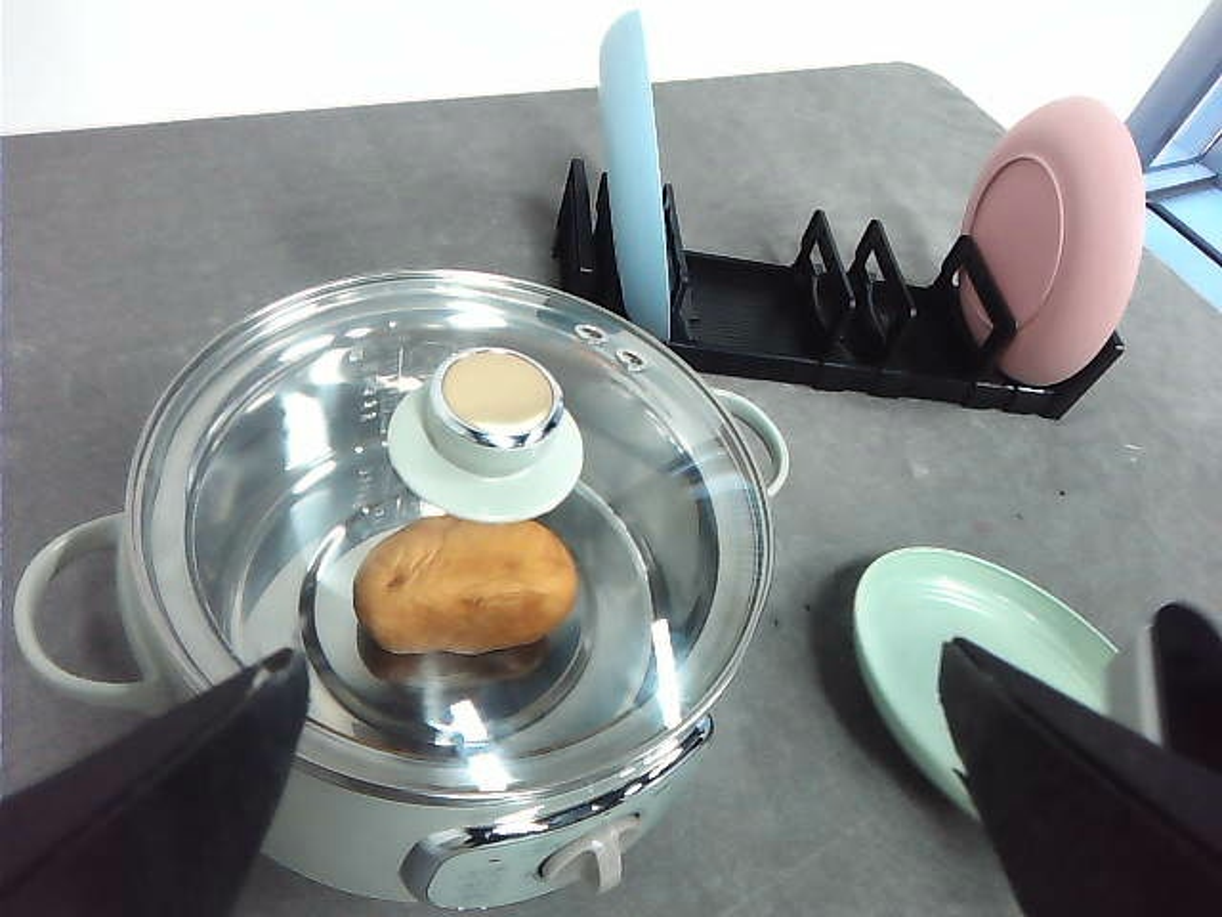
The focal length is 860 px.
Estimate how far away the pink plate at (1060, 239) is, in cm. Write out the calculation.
Physical size ≈ 17.6 cm
Edge pixels: (1031, 114), (1091, 357)
Size in the image = sqrt((1091 - 1031)^2 + (357 - 114)^2) = 250 px
Distance from the camera = focal length * physical size / size in the image = 860 * 17.6 / 250 = 60.5 cm
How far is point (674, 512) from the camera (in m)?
0.409
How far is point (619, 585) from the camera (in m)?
0.442
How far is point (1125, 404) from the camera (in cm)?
72.7
